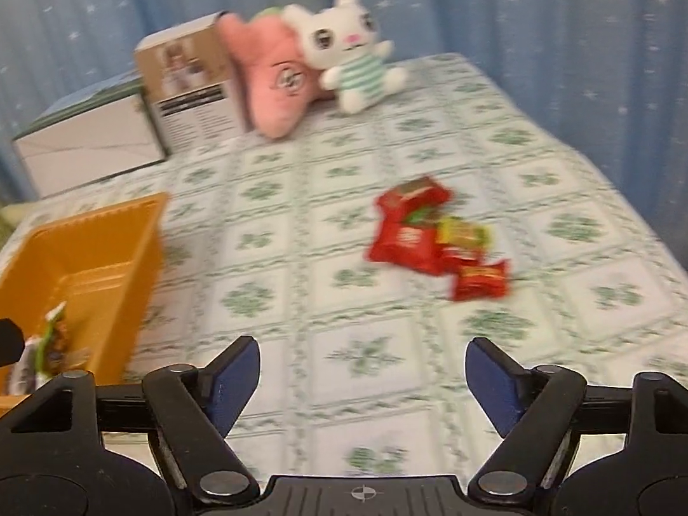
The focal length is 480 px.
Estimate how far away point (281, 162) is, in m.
0.614
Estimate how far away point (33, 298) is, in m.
0.460
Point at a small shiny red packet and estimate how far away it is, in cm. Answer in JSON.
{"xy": [475, 281], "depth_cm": 36.6}
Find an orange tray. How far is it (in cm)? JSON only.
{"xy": [101, 262], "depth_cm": 50.9}
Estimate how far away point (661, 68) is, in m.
0.830
